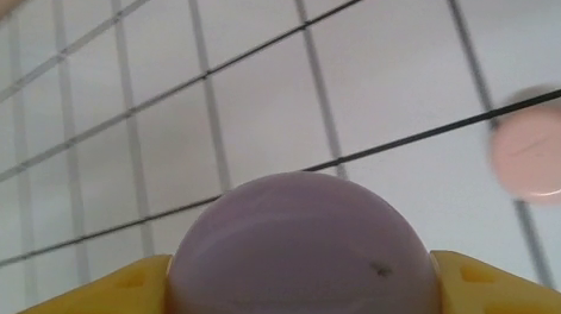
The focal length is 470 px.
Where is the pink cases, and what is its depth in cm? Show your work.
Pixel: (543, 152)
Edge pixels: (544, 106), (544, 202)
Span in the image = 202 - 106 = 96 px
True span ≈ 4.7 cm
Depth = focal length · true span / span in the image = 470 · 4.7 / 96 = 23.0 cm
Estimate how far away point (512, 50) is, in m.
0.26
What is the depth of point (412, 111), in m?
0.29
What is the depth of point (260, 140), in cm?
35.0
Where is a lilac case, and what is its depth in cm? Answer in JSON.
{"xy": [304, 277], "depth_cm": 7.9}
